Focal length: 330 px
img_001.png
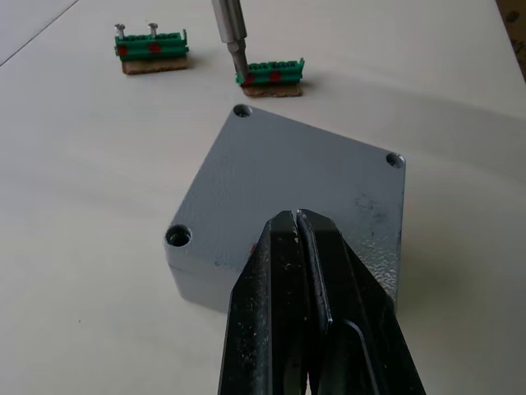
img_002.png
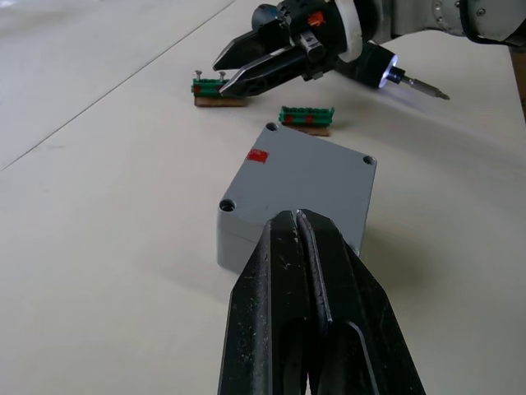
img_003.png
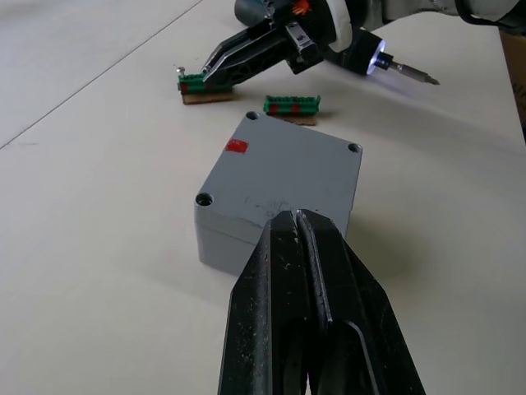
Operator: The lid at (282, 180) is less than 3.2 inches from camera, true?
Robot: No.
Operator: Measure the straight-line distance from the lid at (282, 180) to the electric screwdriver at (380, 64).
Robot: Roughly 9.2 inches in a straight line.
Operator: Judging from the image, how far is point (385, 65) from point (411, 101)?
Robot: Around 1.7 inches, point to point.
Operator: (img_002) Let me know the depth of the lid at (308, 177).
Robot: Approximately 6.9 inches.
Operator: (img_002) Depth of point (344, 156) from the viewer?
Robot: It's roughly 7.5 inches from the lens.
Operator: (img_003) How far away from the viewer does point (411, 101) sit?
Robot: I'd say 12.6 inches.
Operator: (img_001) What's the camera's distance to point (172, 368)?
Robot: 4.5 inches.
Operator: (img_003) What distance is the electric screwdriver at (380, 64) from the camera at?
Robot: The camera is 12.7 inches from the electric screwdriver at (380, 64).
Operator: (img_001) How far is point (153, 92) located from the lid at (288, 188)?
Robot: Looks like 4.8 inches.
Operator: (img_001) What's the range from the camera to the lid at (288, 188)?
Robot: It's about 4.4 inches away.
